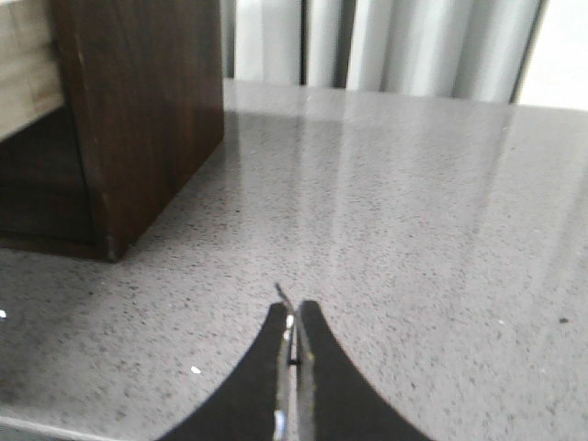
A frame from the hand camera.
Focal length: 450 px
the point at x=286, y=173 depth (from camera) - 46 centimeters
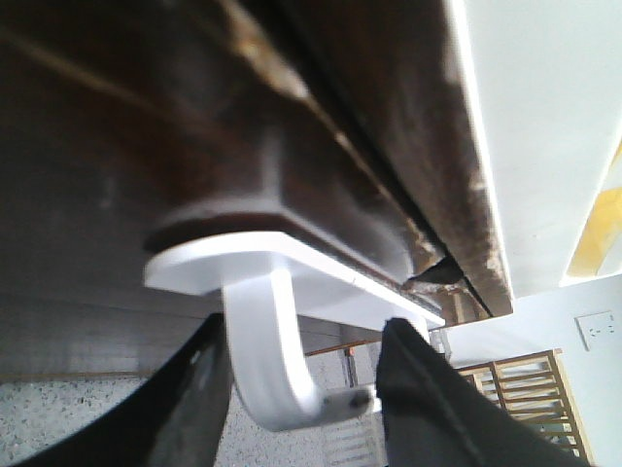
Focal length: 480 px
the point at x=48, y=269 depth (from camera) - 8 centimeters
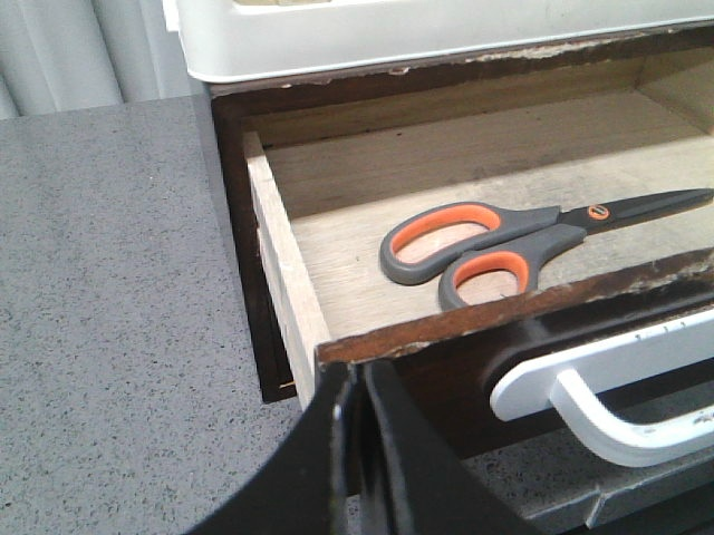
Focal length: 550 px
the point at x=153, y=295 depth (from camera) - 44 centimeters
